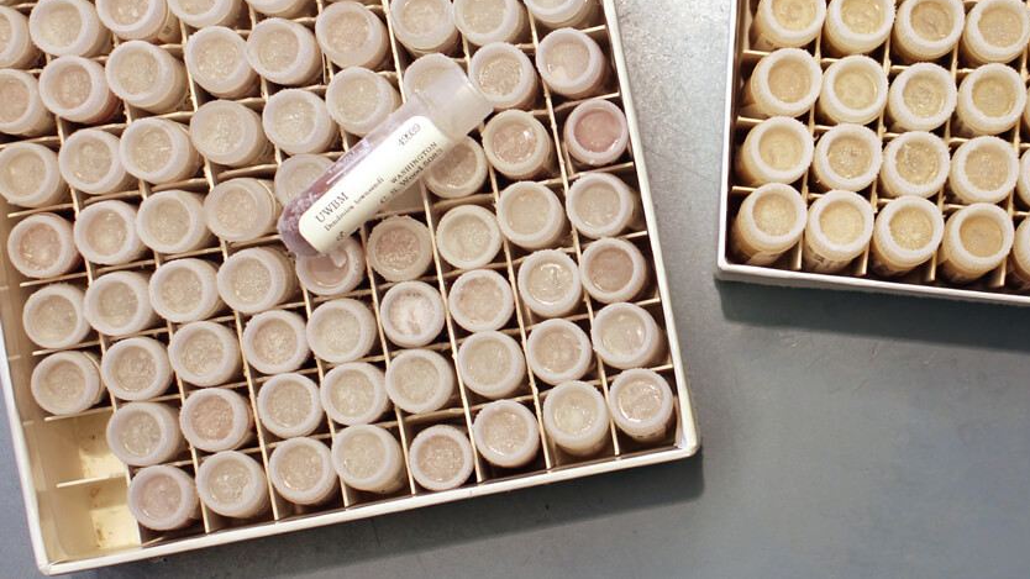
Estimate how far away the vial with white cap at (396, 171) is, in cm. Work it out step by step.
Endpoints: (286, 246), (476, 86)
Physical size ≈ 4.7 cm
Size in pixels = sqrt((476 - 286)^2 + (246 - 86)^2) = 248 px
Focal length ≈ 1490 px
Depth = focal length * physical size / size in pixels = 1490 * 4.7 / 248 = 28.2 cm
